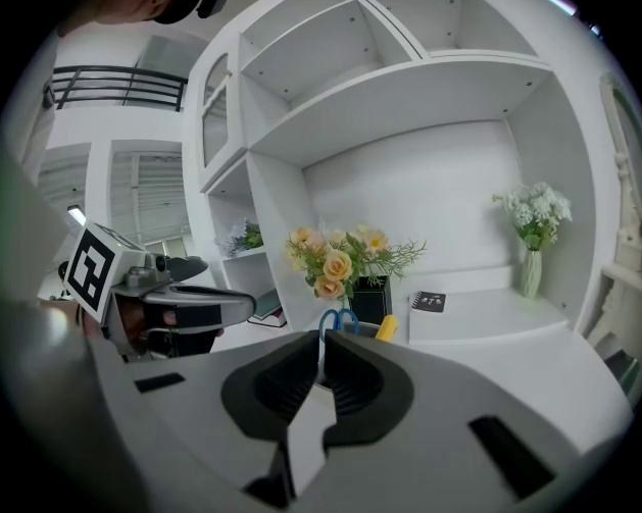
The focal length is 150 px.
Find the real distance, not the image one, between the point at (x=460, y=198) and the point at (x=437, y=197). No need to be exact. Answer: 7cm.
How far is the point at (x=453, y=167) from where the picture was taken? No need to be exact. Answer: 31cm.
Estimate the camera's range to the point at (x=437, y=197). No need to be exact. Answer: 36cm.
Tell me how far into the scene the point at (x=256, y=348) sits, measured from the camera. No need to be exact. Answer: 7cm.
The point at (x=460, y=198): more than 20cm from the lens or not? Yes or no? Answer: Yes.
